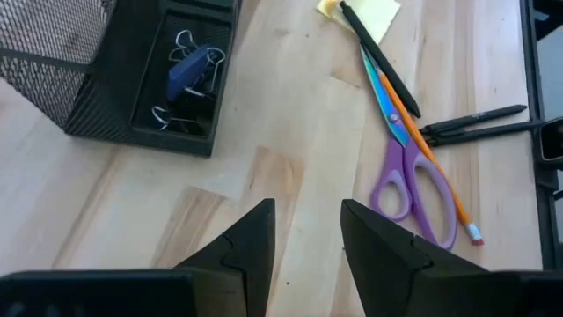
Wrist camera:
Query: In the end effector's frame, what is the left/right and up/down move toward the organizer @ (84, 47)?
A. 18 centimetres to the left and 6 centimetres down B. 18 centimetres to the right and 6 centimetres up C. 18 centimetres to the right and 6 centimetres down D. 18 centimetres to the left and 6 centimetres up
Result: D
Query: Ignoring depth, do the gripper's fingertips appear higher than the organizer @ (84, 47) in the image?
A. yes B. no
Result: B
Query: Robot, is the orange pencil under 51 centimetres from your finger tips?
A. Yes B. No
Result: A
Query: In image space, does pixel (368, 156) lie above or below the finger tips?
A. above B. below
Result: A
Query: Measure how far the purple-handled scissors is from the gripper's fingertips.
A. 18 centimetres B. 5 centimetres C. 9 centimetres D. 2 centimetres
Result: A
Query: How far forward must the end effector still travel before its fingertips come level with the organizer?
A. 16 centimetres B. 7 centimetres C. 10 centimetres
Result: A
